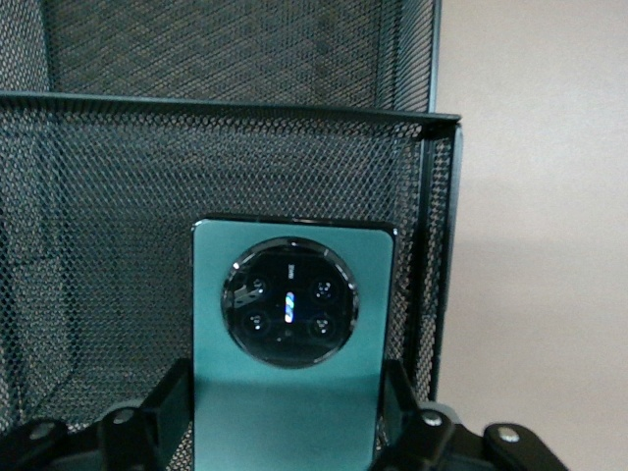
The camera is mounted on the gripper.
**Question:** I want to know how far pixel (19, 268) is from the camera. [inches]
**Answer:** Maybe 9.7 in.

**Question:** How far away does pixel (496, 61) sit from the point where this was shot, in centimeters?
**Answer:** Estimated at 29.1 cm.

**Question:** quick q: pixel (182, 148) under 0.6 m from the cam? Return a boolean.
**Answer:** true

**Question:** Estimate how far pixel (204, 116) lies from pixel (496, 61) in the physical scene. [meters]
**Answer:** Roughly 0.245 m.

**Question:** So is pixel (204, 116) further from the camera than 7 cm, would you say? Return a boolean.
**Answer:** true

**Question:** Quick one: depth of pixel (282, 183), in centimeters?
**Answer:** About 29.3 cm.

